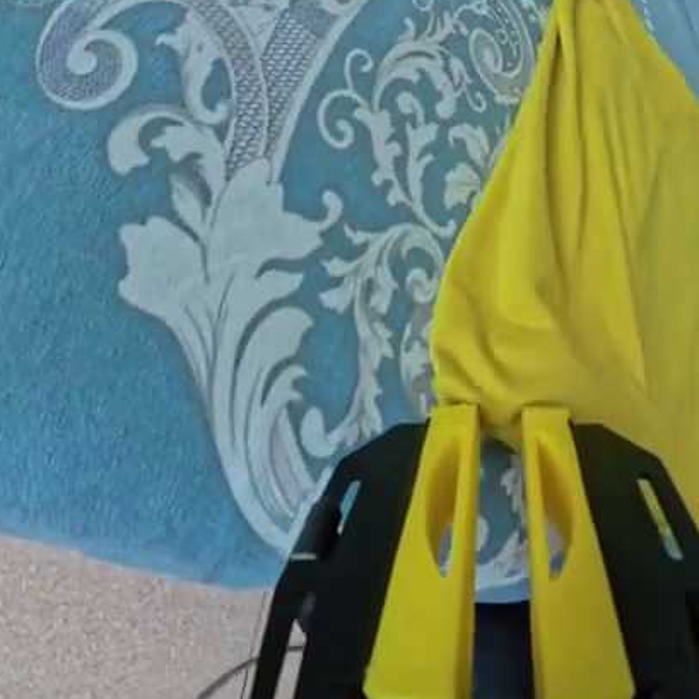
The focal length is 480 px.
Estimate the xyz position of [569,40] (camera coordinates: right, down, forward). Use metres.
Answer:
(0.162, -0.270, 0.336)

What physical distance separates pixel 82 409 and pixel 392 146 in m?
0.20

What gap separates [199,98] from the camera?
0.683 ft

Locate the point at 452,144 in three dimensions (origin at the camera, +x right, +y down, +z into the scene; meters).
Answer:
(0.058, -0.132, 0.292)

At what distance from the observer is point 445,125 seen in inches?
11.42

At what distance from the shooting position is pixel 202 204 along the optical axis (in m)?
0.21

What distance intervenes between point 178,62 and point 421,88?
0.482 feet

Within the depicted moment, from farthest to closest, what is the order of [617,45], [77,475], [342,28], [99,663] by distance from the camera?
[99,663] → [617,45] → [342,28] → [77,475]

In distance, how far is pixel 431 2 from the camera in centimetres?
29.0

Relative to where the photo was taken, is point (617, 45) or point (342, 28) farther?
point (617, 45)

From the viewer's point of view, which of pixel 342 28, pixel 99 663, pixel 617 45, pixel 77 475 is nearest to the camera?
pixel 77 475

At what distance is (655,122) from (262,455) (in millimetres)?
508

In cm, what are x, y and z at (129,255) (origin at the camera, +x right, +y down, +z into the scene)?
(-8.9, -3.8, 18.9)

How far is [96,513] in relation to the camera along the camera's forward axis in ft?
0.59

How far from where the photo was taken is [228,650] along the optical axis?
2.891 feet

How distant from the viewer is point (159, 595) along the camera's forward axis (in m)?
0.83

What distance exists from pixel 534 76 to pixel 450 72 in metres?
0.08

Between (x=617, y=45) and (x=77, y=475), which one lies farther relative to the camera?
(x=617, y=45)

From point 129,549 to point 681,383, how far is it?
1.754ft

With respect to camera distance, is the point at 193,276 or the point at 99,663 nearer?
the point at 193,276

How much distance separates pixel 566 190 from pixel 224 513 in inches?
11.71

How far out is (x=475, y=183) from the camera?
30.2 cm

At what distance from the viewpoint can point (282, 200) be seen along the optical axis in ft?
0.75
